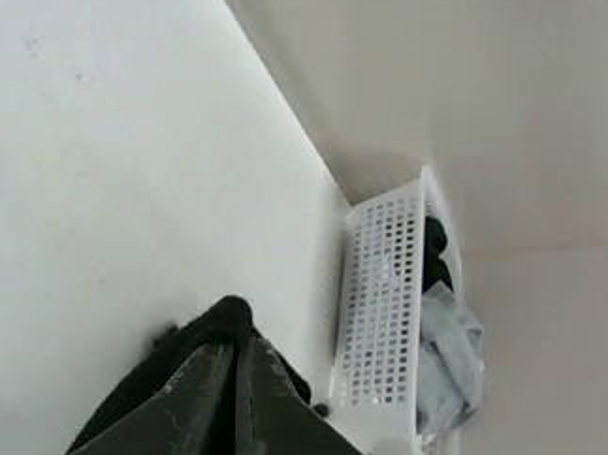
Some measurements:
Q1. is pixel (283, 435) nearer to camera compared to pixel (334, 96)
A1. Yes.

Q2. is pixel (437, 130) nearer to camera compared to pixel (59, 96)
A2. No.

Q3. is pixel (16, 326) nearer to camera compared to pixel (330, 36)
A3. Yes.

Q4. Depth to pixel (260, 431), please. Roughly is fine.
A4. Its depth is about 92 millimeters.

Q5. How far is pixel (260, 431) from pixel (334, 96)? Roughly is fine.
A5. About 744 millimeters apart.

Q6. Let me check the distance from pixel (283, 435) to pixel (330, 36). Roughly is fine.
A6. Just about 681 millimeters.

Q7. Measure pixel (16, 326) to pixel (59, 96), straight line. Roughly is fine.
A7. I get 142 millimeters.

